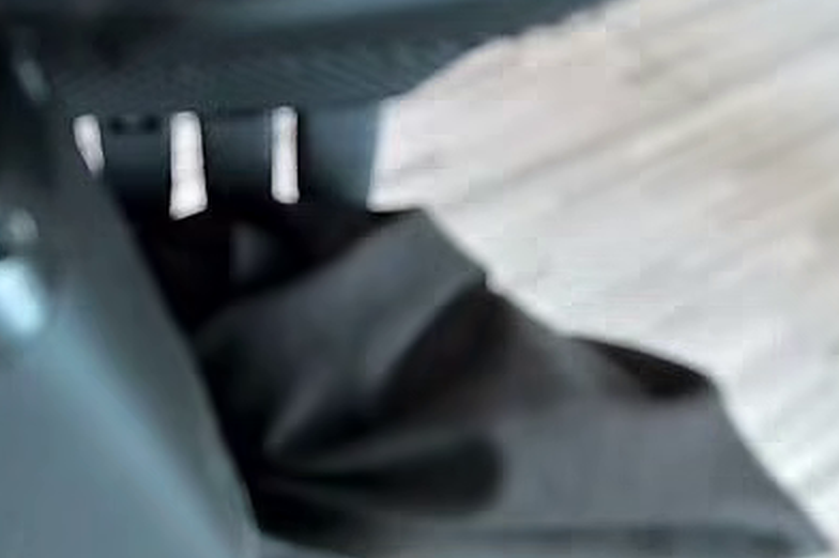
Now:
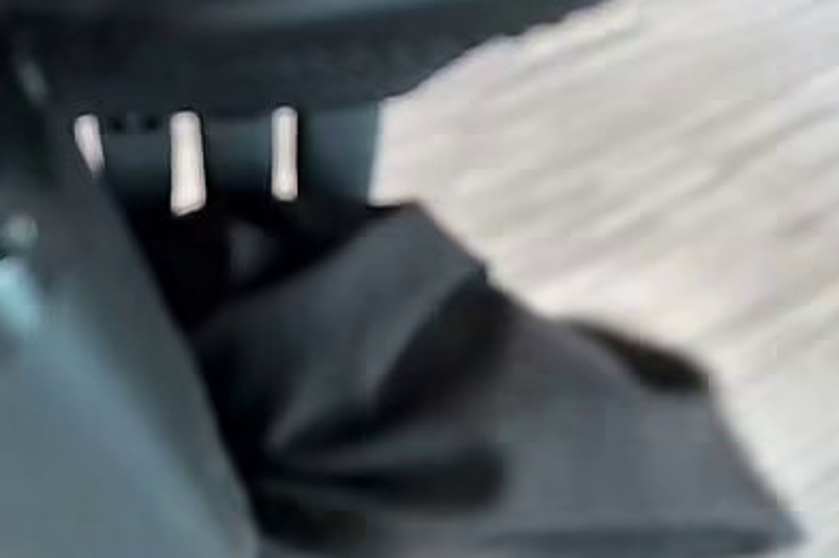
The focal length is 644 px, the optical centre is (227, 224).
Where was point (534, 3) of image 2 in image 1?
on the gripper
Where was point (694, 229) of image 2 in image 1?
[543, 66]
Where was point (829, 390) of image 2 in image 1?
[632, 214]
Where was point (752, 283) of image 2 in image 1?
[585, 118]
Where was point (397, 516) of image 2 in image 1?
moved
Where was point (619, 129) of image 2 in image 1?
out of view
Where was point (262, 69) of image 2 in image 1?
on the gripper
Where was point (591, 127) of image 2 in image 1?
out of view
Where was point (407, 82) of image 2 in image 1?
on the gripper
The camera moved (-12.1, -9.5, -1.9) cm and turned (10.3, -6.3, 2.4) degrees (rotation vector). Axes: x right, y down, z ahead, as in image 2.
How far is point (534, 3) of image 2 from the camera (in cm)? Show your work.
In image 1: it moves with the camera, so can't triangulate
Depth ≈ 6.1 cm
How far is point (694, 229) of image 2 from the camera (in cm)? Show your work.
In image 1: (543, 66)
Lens distortion: small
With the camera's turn undone = (543, 66) rotated by (-10.3, 6.3, -2.4) degrees = (620, 164)
Shift in x = 620 − 694 = -74 px
Pixels from centre = 620 − 227 = 393 px
Depth = (focal length × move right − pixels from centre × move ahead) ÷ shift = (644 × (-12.1) − 393 × (-1.9)) ÷ (-74) = (-7792.4 − (-746.7)) ÷ (-74) = -7045.7 ÷ (-74) = 95.2 cm
